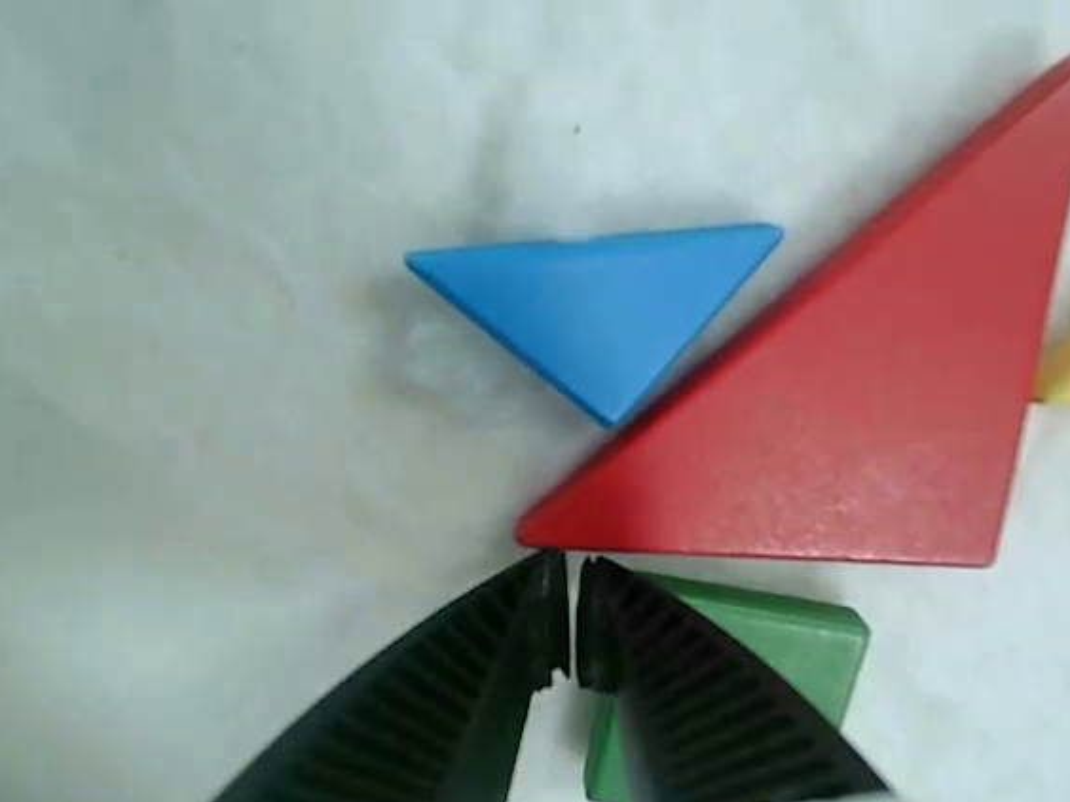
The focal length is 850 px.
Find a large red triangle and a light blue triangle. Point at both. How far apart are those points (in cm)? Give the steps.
Large red triangle: at (854, 419), depth ~ 11.9 cm
Light blue triangle: at (598, 306), depth ~ 10.9 cm
Gap across the image ~ 3.8 cm
Depth gap = 11.9 - 10.9 = 1.0 cm
Straight-line distance = sqrt(gap across the image**2 + depth gap**2) = sqrt(3.8**2 + 1.0**2) = 3.9 cm
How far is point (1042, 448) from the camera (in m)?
0.131
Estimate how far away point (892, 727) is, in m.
0.142
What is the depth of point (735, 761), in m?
0.088
